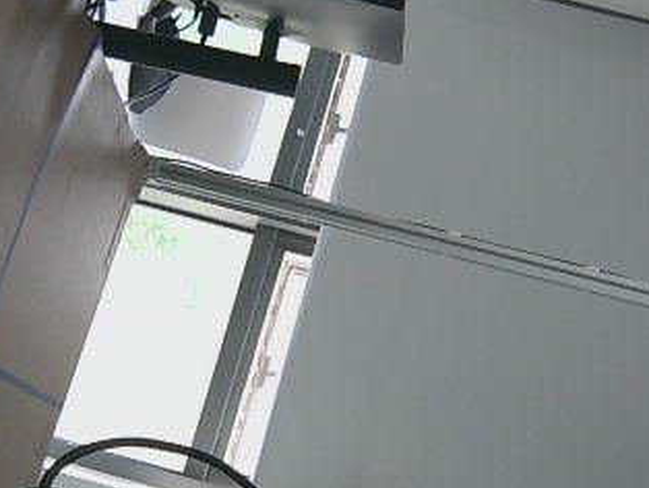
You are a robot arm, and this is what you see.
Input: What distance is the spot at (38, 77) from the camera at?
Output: Maybe 101.0 cm.
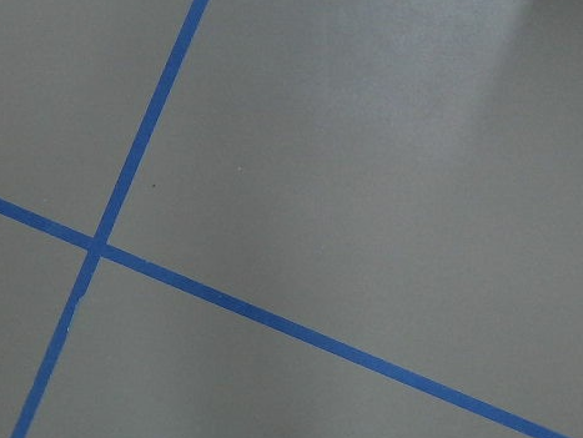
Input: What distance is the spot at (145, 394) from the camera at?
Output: Maybe 41.9 cm.
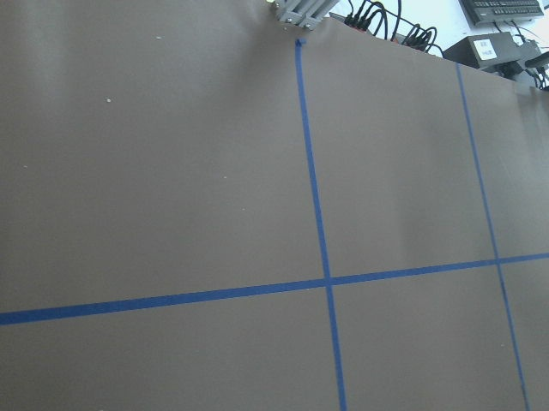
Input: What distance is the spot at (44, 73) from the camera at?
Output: Maybe 37.3 cm.
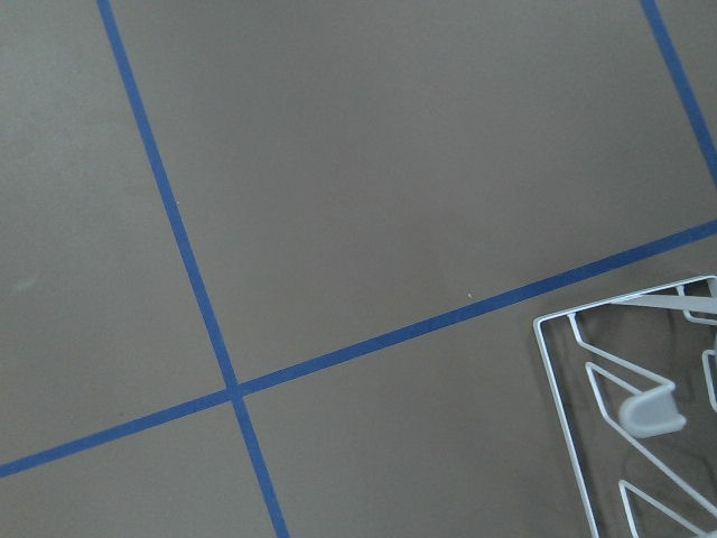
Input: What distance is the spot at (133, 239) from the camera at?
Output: Maybe 42.5 cm.
